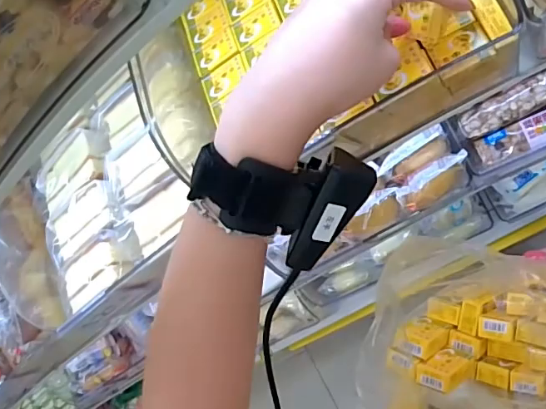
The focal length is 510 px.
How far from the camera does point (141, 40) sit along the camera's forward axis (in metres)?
0.23

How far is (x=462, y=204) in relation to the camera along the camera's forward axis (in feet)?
2.33

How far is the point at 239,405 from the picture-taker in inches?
11.37

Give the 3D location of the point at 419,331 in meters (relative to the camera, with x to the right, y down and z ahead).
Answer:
(0.103, 0.091, 0.345)

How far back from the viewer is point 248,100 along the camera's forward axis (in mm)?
253

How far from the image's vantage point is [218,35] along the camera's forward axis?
0.42m

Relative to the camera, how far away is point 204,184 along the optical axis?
0.26 meters

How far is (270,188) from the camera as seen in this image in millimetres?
262

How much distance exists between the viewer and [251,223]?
0.26 m

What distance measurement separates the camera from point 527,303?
1.059 ft
